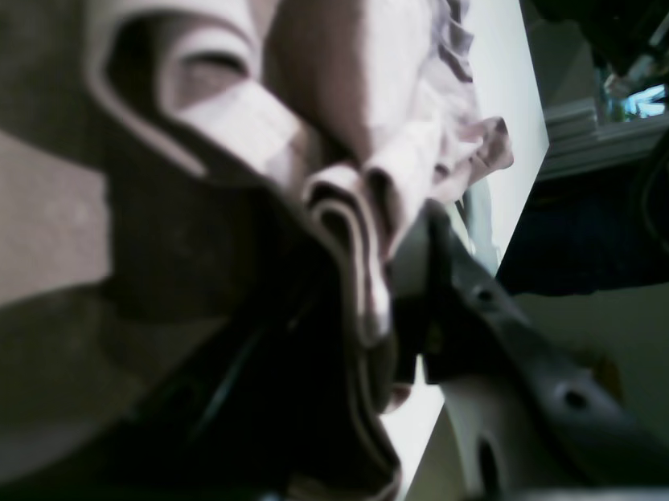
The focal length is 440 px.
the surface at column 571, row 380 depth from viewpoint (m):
0.062
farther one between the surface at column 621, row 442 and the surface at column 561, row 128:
surface at column 561, row 128
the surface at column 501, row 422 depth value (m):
0.067
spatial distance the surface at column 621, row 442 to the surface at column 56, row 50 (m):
0.153
